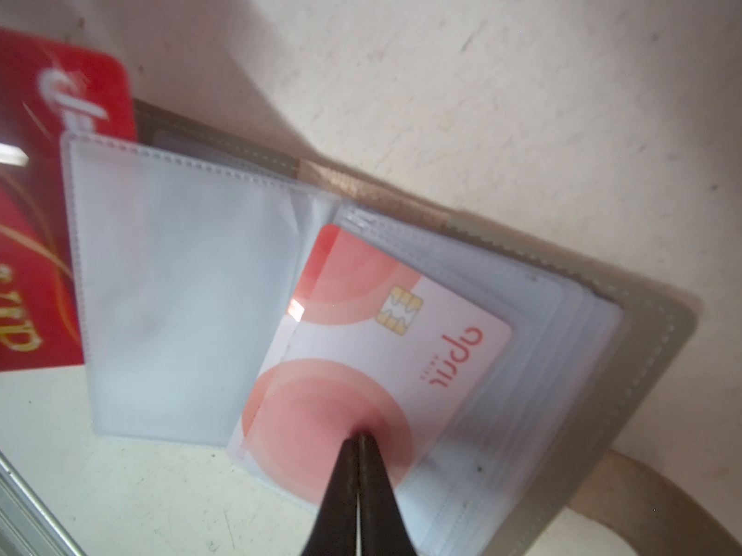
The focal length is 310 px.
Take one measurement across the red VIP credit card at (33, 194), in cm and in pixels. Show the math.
Actual span ≈ 7.9 cm
Opposite edges: (33, 37), (33, 367)
Span in the image = 367 - 37 = 330 px
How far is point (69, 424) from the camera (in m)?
0.157
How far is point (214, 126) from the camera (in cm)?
9.2
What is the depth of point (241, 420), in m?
0.100
